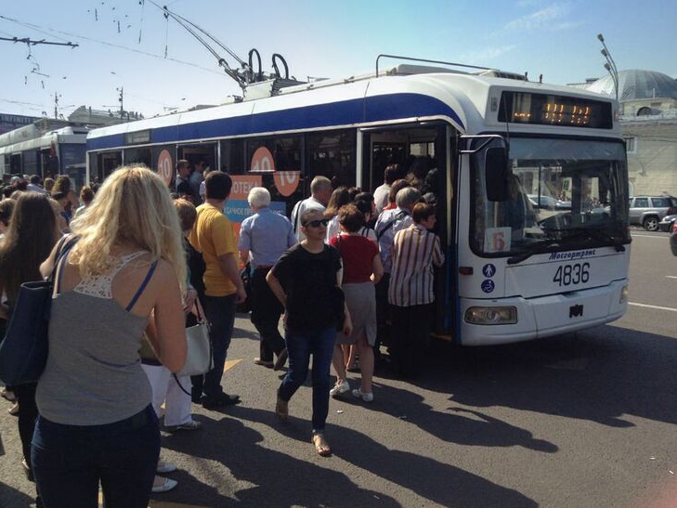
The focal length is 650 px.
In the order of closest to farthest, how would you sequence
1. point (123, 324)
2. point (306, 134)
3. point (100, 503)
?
point (123, 324) → point (100, 503) → point (306, 134)

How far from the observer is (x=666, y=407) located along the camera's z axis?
559 centimetres

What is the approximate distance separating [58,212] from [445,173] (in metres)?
3.58

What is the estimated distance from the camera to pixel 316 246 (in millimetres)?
4664

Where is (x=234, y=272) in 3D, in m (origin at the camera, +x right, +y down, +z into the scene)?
(-0.82, 0.15, 5.13)

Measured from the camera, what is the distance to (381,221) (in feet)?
21.6

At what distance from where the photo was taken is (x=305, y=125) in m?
8.15

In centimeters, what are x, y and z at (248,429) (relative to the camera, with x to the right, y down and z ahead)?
(-71, 139, 511)

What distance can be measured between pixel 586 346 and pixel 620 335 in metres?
0.84

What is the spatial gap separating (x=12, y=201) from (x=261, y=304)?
7.83ft

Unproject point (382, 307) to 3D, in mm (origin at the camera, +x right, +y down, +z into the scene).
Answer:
(448, 552, 6640)

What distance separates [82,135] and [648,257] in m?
16.0

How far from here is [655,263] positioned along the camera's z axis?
16.1 m

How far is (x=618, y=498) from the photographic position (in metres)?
4.02

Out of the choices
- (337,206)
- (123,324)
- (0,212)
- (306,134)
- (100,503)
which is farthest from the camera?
(306,134)

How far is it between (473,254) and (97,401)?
174 inches

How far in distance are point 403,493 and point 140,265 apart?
8.65ft

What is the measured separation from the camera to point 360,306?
18.1 ft

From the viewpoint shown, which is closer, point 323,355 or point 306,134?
point 323,355

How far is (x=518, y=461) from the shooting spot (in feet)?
15.0

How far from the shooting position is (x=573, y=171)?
6.66 meters

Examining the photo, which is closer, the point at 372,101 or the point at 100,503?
the point at 100,503

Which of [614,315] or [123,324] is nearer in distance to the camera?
[123,324]
